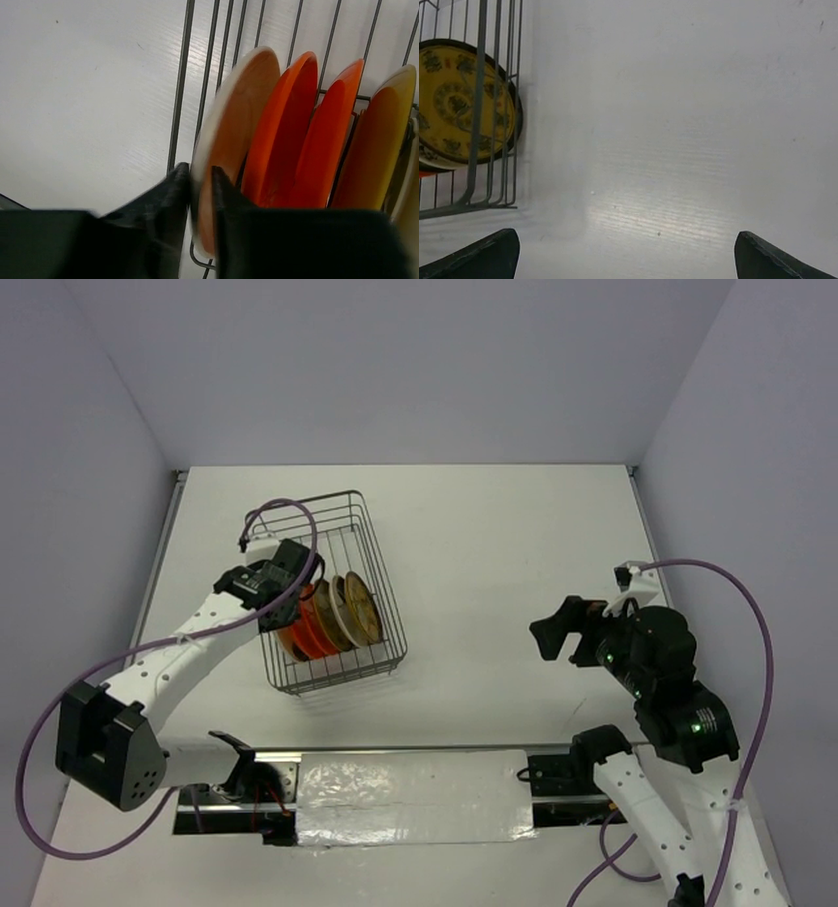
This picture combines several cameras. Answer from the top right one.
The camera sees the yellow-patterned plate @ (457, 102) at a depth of 0.438 m.
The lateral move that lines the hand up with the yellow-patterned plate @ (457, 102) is 0.203 m to the left.
